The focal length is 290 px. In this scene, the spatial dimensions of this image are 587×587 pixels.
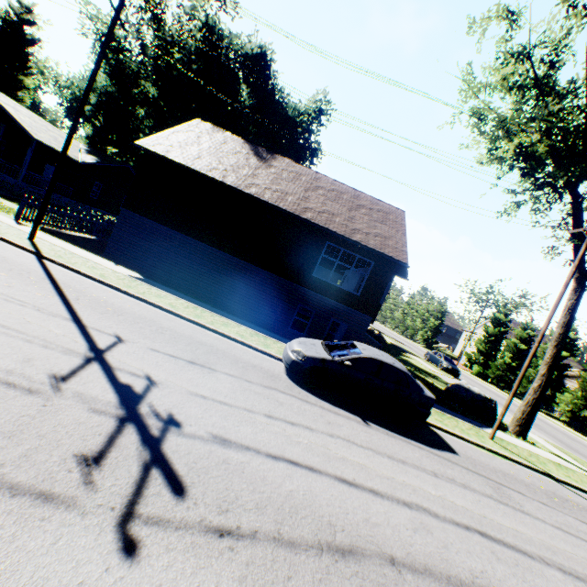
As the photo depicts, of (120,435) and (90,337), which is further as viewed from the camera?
(90,337)

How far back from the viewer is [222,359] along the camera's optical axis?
25.9 feet

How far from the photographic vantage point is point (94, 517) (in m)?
2.76

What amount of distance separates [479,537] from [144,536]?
5.46m

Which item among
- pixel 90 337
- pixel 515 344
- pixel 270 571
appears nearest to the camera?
pixel 270 571

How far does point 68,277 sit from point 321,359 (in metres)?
8.18

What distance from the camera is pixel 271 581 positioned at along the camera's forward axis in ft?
9.46

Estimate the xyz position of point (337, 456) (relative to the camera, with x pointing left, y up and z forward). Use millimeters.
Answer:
(-836, -3124, 5633)

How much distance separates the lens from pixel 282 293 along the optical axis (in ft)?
54.1

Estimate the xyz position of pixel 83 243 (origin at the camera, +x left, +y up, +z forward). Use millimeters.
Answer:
(12719, 3020, 17734)

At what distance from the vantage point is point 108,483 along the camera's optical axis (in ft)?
10.3

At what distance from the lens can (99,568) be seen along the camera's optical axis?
2.41 m

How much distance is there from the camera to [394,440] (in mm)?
7570

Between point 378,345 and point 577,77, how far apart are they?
2097cm

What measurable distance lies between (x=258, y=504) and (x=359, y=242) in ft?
46.2

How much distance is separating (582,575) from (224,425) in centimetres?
698

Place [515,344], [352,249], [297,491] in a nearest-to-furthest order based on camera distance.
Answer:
[297,491]
[352,249]
[515,344]

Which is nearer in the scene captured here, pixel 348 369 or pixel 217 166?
pixel 348 369

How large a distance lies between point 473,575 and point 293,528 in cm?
280

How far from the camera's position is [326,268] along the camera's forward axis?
40.4 meters

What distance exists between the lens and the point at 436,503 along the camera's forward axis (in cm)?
552

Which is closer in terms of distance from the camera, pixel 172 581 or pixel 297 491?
pixel 172 581

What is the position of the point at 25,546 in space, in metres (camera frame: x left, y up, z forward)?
(2.14, -2.02, 2.34)
